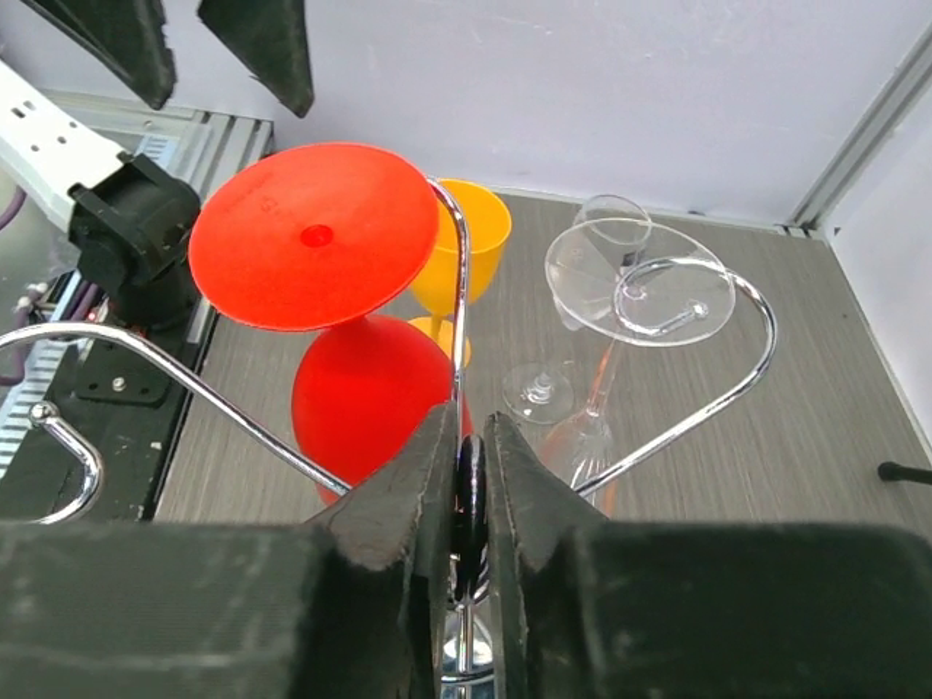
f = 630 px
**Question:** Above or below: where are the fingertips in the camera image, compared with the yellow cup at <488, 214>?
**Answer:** Below

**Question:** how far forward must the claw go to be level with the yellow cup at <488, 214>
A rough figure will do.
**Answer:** About 32 cm

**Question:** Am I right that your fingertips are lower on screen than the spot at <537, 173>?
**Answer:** Yes

